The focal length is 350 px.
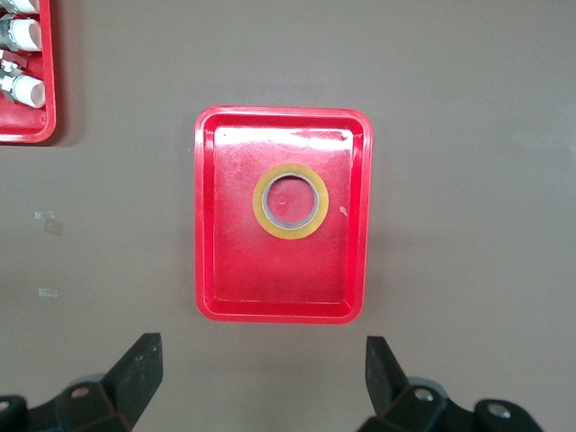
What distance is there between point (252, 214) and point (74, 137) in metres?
0.307

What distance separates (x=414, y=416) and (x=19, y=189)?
667 mm

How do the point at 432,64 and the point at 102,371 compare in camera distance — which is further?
the point at 102,371

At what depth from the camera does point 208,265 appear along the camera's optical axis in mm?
552

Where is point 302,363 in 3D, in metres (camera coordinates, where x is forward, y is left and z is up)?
(0.588, -0.021, -0.247)

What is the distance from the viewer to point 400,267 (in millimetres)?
567

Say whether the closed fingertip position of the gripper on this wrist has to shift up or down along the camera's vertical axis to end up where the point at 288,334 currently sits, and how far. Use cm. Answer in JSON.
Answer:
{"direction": "down", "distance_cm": 13.6}

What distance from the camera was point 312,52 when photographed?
1.727 feet

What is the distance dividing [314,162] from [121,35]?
0.353 meters

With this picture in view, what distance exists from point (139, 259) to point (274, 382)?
1.010 ft

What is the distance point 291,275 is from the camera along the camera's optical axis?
22.45 inches

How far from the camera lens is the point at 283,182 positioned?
1.811 feet

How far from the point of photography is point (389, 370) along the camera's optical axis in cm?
12.0

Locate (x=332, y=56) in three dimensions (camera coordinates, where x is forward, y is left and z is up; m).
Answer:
(0.527, -0.064, 0.245)

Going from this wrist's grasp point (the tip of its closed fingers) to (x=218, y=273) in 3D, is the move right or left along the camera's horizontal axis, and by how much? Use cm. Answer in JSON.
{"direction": "left", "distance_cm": 10.7}

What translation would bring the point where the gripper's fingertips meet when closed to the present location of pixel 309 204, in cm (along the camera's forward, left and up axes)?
(39.3, -4.1, 8.0)

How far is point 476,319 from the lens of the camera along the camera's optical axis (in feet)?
1.892

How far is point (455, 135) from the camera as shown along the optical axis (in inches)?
21.26

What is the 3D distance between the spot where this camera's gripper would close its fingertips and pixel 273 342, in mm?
447

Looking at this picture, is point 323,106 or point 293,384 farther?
point 293,384

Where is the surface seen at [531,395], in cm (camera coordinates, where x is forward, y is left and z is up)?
(59.3, -41.4, -30.6)

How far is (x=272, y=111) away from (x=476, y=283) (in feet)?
1.407

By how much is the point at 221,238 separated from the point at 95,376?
33.0 cm

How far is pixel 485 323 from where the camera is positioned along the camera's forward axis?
0.577 meters

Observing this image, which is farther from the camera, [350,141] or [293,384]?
[293,384]
